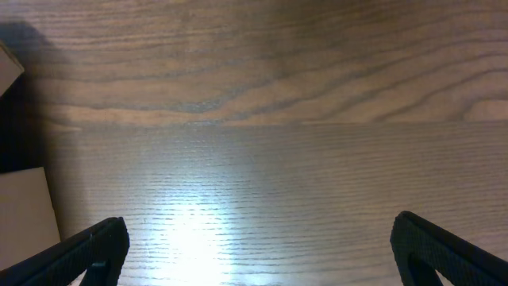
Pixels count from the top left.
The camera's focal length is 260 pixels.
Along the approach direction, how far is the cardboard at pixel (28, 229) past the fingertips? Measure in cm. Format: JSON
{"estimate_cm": 10}
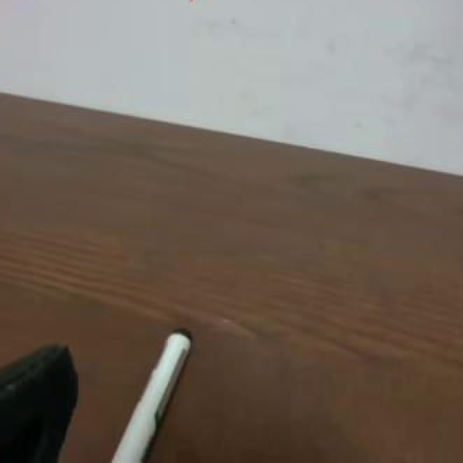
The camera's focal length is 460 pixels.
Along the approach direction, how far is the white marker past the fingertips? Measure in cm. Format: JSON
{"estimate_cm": 9}
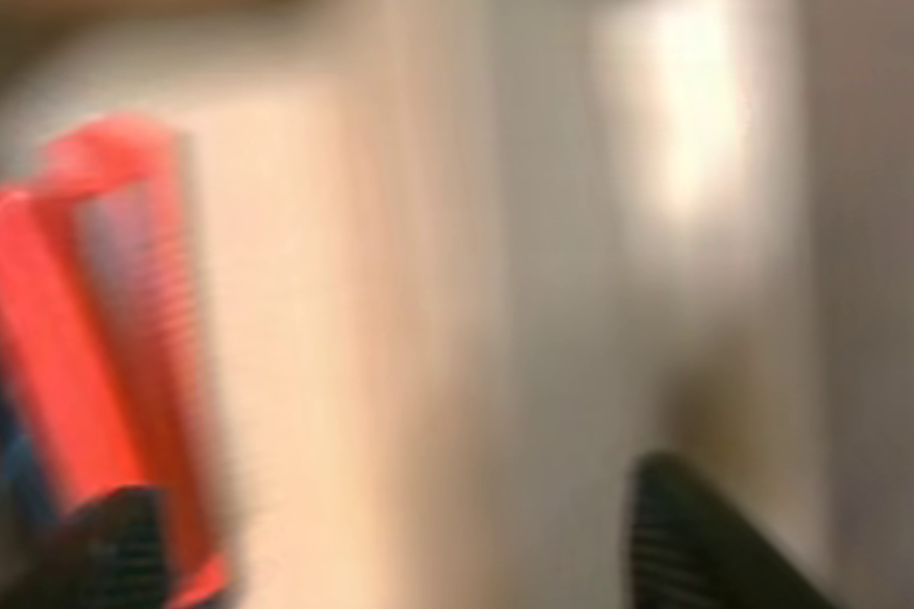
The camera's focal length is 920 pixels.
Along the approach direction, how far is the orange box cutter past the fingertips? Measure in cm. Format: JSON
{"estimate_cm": 13}
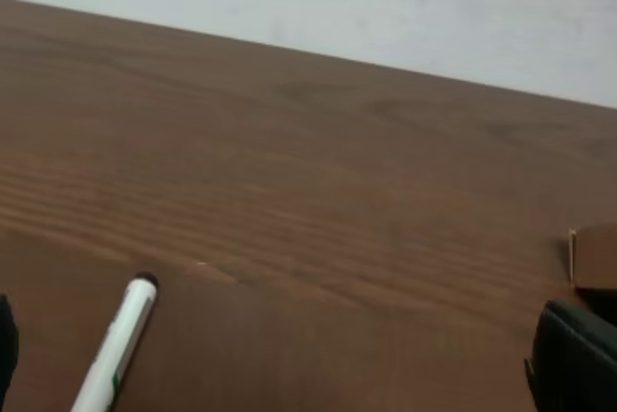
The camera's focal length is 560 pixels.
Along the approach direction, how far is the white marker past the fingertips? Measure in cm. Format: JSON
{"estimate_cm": 9}
